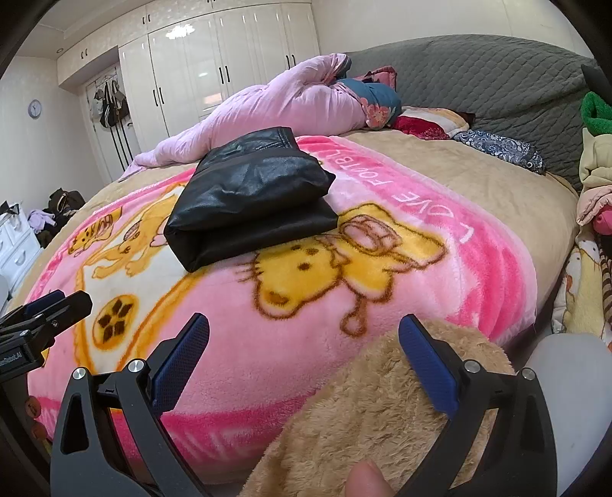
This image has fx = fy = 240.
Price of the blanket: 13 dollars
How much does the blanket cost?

13 dollars

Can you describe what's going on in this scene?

A gripper faces a large bed in a bedroom, with a pink cartoon-print blanket spread over it and a folded black item lying on top. Behind it are a rumpled lilac cover, some pillows or fabrics and a quilted grey headboard. White cupboards line the far wall, and a small round clock hangs on the left.

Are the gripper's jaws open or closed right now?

The gripper is open, with a wide gap between its two jaws.

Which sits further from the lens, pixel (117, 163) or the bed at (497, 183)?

Pixel (117, 163)

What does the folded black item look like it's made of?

It looks like leather or a shiny leather-like material.

